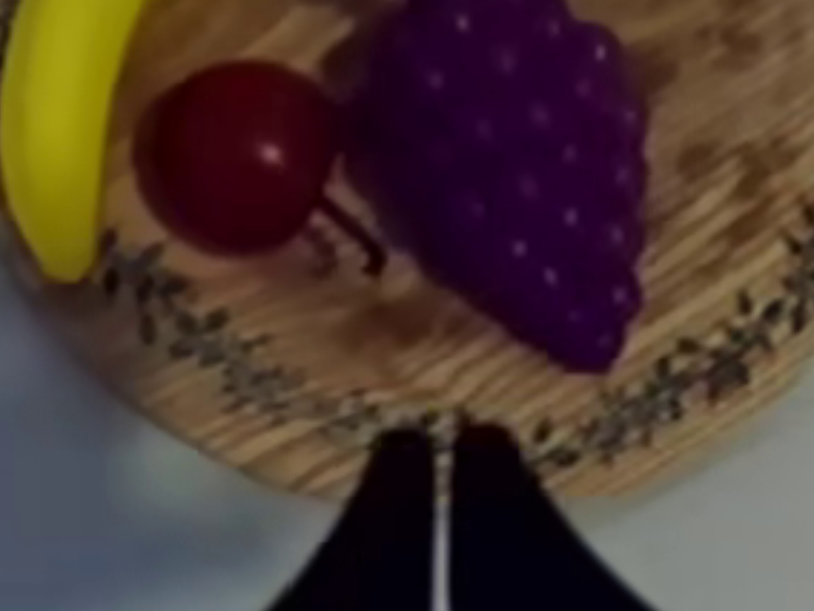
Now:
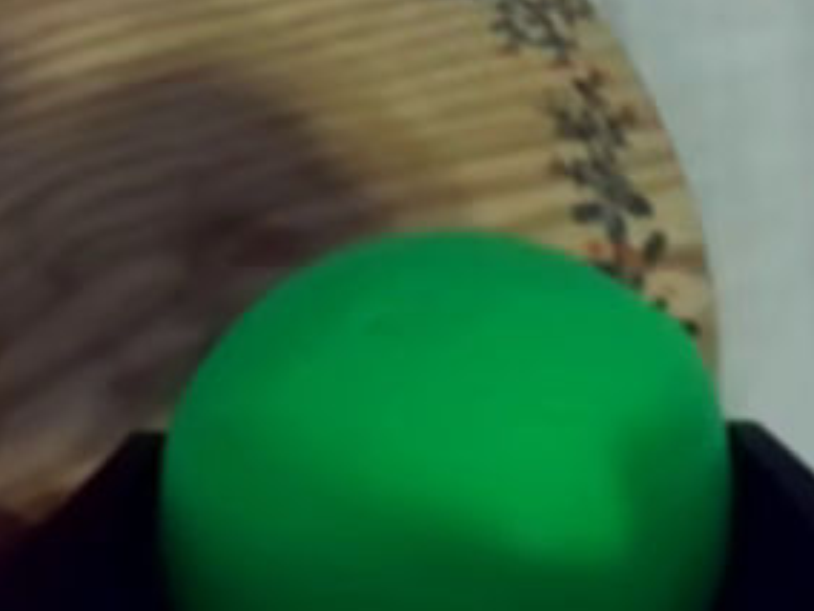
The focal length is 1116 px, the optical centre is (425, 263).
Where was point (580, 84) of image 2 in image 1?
out of view
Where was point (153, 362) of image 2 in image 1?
out of view
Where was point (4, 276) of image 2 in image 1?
out of view
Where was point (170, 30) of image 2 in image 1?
out of view
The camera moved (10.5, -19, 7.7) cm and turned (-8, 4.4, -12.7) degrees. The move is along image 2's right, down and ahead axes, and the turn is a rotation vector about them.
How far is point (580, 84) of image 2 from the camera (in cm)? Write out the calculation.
Same point in image 1: out of view, so can't triangulate
Estimated depth ≈ 26.2 cm
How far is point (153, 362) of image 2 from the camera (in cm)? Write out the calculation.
Same point in image 1: out of view, so can't triangulate
Estimated depth ≈ 25.1 cm
